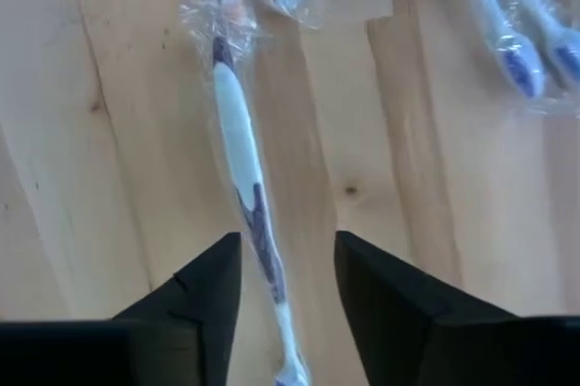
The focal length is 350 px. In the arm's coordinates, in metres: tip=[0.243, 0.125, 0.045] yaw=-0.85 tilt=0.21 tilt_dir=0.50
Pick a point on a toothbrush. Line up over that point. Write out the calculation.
Toothbrush: pixel (570, 47)
Spot straight below the gripper: (280, 211)
Offset right in the picture ≈ 0.128 m
Offset up in the picture ≈ 0.074 m
Picture right, in the arm's axes = (cos(yaw), sin(yaw)) = (cos(-0.85), sin(-0.85)) = (0.660, -0.751)
Picture up, in the arm's axes = (-sin(yaw), cos(yaw)) = (0.751, 0.660)
Move = offset right · picture right + offset up · picture up = 0.128 · (0.660, -0.751) + 0.074 · (0.751, 0.660) = (0.140, -0.047) m
New position = tip + move = (0.243, 0.125) + (0.140, -0.047) = (0.383, 0.078) m
Distance to move = √(0.140² + (-0.047)²) = 0.148 m
Lined up already (within 0.02 m)? 0.148 ≥ 0.02, so no
